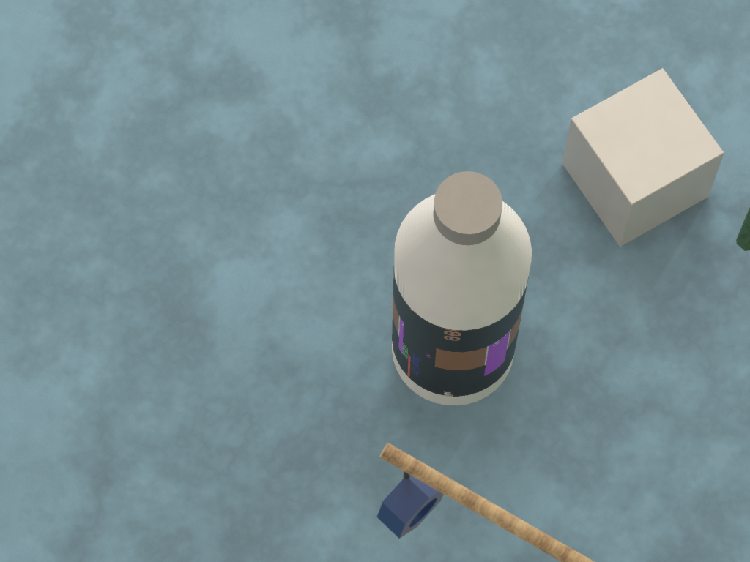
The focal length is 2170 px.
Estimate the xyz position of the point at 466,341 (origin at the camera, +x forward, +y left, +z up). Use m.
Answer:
(1.026, -0.043, -0.029)

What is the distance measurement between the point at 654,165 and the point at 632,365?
105 mm

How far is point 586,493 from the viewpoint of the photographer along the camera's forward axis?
110.0 cm

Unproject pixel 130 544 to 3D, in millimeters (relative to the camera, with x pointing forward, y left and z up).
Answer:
(1090, 122, -132)

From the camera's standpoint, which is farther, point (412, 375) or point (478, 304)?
point (412, 375)

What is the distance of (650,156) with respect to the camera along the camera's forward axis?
1.106 m

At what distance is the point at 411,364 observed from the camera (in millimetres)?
1083

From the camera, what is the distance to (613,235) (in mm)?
1149

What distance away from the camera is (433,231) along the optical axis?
973 millimetres

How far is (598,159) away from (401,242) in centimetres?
15.4

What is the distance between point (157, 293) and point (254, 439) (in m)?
0.096

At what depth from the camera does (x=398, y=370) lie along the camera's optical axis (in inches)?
44.13

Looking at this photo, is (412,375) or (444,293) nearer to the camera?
(444,293)

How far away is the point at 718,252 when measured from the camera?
3.766 feet

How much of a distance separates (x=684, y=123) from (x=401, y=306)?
7.56 inches

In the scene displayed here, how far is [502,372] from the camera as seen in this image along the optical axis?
3.615 feet
